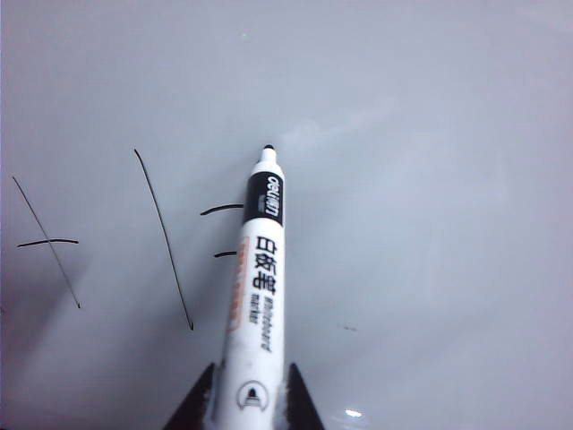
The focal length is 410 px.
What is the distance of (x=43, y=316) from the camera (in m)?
0.329

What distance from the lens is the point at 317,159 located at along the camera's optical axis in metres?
0.181

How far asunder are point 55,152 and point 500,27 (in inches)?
8.82

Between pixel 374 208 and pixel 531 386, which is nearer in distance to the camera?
pixel 374 208

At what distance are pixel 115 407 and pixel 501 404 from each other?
31.9 cm

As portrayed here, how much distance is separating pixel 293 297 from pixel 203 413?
151 millimetres

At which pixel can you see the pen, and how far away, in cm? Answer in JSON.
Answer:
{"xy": [255, 296], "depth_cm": 10.7}

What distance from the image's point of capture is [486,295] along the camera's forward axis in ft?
0.622

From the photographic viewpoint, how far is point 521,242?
0.172m

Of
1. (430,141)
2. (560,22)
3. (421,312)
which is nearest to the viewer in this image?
(560,22)

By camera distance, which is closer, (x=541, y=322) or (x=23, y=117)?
(x=541, y=322)

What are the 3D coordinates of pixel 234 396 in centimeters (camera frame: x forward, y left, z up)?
(8.4, 1.2, -3.8)

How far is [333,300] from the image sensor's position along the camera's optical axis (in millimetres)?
220

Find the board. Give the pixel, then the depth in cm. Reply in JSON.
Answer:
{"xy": [431, 179], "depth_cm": 17.0}

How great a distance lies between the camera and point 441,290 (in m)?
0.196

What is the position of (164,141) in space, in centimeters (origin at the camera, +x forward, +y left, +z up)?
(20.2, 6.3, 3.5)

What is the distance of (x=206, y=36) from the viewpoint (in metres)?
0.169

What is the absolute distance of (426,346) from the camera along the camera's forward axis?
217mm

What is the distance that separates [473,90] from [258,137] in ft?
0.293
